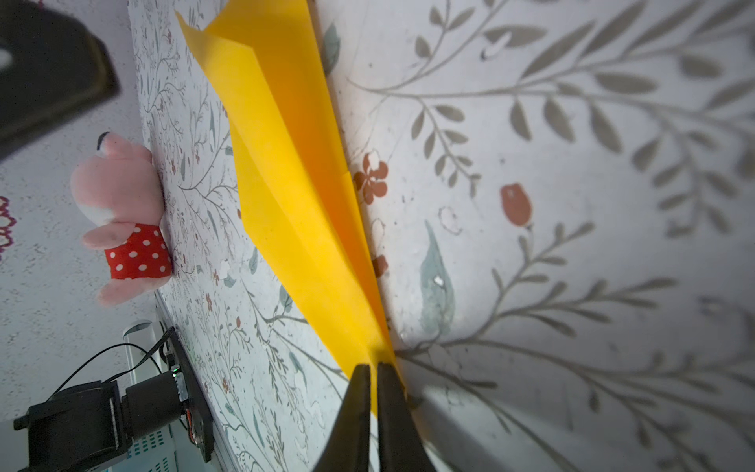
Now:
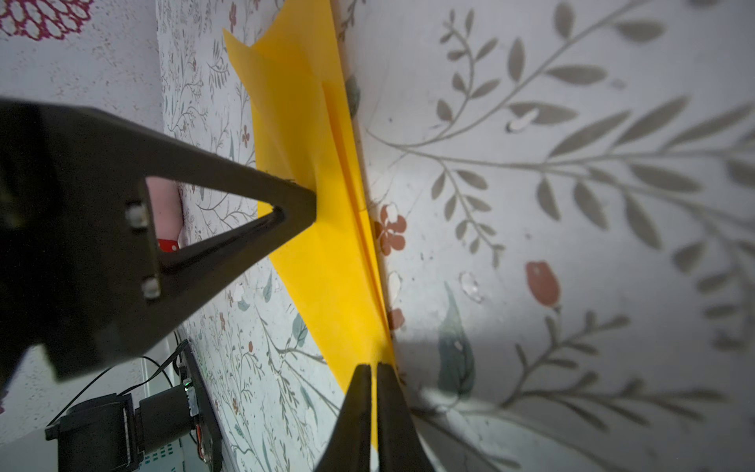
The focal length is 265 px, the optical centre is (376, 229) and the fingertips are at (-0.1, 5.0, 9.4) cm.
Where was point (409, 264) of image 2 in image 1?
[392, 209]
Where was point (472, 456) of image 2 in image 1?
[453, 384]
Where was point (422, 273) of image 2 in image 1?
[404, 216]
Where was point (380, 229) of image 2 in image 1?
[362, 179]
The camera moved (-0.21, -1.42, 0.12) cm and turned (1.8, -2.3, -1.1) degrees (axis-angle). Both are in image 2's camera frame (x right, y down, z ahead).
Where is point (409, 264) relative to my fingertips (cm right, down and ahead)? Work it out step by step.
In image 1: (392, 209)
Lens distortion: small
Corrected for the turn = (392, 209) rotated by (-1.8, 2.3, 1.1) degrees = (403, 218)
Parallax in y = 218 - 264 = -46 px
Pixels from centre = 218 - 229 = -11 px
Depth = (focal length * move down - pixels from centre * move ahead) / parallax = (265 * (-1.42) - (-11) * 0.12) / (-46) = (-376.3 - (-1.32)) / (-46) = -374.98 / (-46) = 8.2 cm
Right of the camera = (x - centre x) * depth / focal length = (409 - 376) * 8.2 / 265 = 1.0 cm
Down from the camera = (y - centre y) * depth / focal length = (264 - 229) * 8.2 / 265 = 1.1 cm
From the fingertips = (right, down, depth) - fingertips = (1.0, 1.1, 8.2) - (-0.1, 5.0, 9.4) = (1.1, -3.9, -1.2) cm
Is that point where the fingertips would close? no
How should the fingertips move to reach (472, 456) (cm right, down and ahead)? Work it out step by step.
In image 1: (453, 384)
Lens distortion: small
Corrected for the turn = (453, 384) rotated by (-1.8, 2.3, 1.1) degrees = (463, 399)
Parallax in y = 399 - 456 = -57 px
Pixels from centre = 399 - 229 = 170 px
Depth = (focal length * move down - pixels from centre * move ahead) / parallax = (265 * (-1.42) - 170 * 0.12) / (-57) = (-376.3 - 20.4) / (-57) = -396.7 / (-57) = 7.0 cm
Right of the camera: about 2.5 cm
Down from the camera: about 5.6 cm
From the fingertips = (right, down, depth) - fingertips = (2.5, 5.6, 7.0) - (-0.1, 5.0, 9.4) = (2.6, 0.6, -2.4) cm
Is that point where the fingertips would close? maybe
